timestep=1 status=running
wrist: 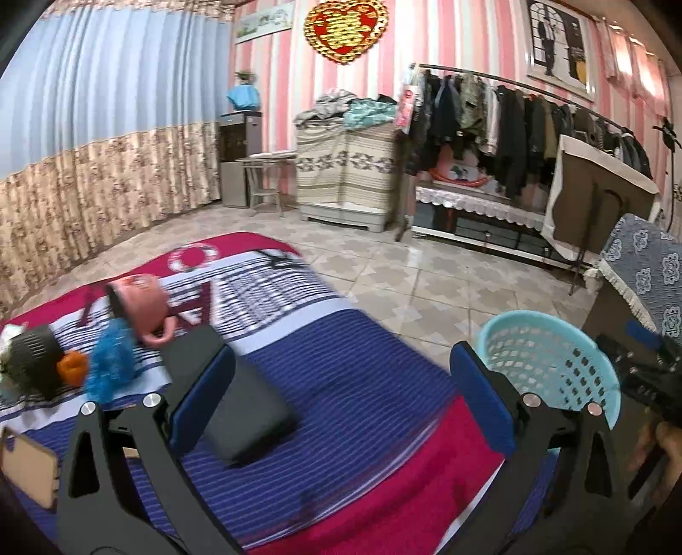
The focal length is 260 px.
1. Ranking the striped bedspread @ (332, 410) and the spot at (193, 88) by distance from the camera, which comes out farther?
the spot at (193, 88)
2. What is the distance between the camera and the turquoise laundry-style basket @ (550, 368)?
13 inches
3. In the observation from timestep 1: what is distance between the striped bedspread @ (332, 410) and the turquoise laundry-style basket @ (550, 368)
15 inches
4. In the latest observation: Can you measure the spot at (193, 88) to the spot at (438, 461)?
122 inches
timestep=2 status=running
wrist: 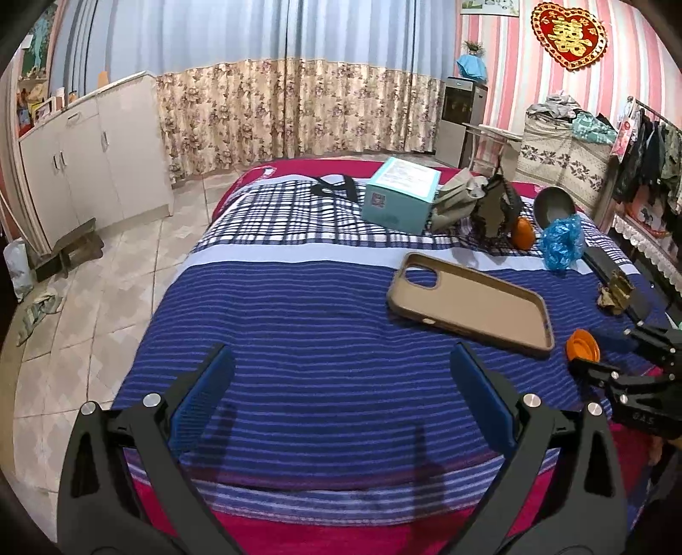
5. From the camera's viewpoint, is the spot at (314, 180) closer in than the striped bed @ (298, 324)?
no
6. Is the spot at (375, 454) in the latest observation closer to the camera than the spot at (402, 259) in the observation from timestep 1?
yes
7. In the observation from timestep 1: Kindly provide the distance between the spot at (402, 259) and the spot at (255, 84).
96 inches
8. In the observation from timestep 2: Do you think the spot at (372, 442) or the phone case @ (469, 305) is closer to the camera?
the spot at (372, 442)
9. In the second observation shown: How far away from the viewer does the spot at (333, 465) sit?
4 inches
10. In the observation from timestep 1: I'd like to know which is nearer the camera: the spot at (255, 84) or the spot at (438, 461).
the spot at (438, 461)
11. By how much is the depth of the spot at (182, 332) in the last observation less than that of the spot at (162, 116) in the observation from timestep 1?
62 inches
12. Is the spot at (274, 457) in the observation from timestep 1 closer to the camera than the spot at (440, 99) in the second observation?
yes
